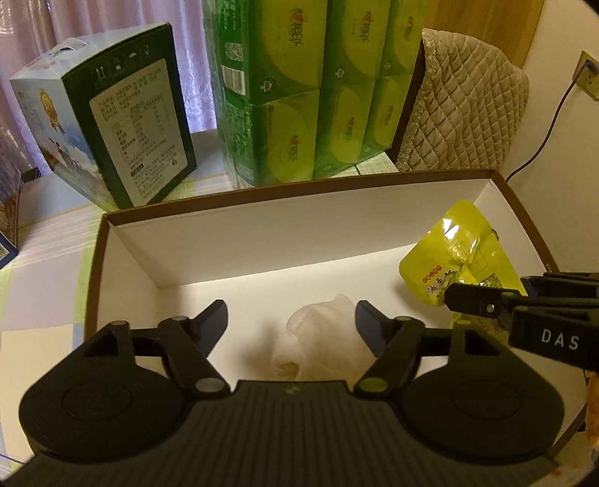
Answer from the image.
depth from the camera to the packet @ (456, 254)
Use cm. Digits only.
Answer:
16.3
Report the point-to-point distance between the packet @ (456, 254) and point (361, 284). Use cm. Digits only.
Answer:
12.1
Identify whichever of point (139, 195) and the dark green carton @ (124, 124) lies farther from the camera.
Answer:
point (139, 195)
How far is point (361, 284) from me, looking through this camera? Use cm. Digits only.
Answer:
27.1
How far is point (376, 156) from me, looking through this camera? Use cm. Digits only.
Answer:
39.4
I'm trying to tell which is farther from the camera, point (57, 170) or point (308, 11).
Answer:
point (57, 170)
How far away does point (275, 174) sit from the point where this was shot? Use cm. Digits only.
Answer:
29.7
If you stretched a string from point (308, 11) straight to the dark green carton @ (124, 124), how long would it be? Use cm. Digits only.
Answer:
19.3
